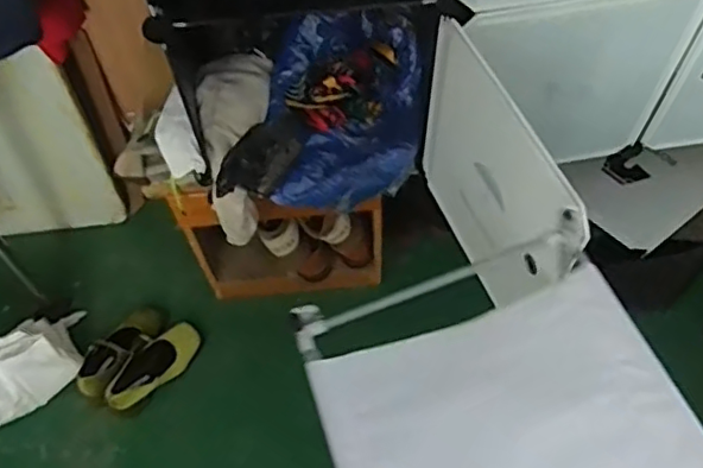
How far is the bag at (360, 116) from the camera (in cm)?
110.2
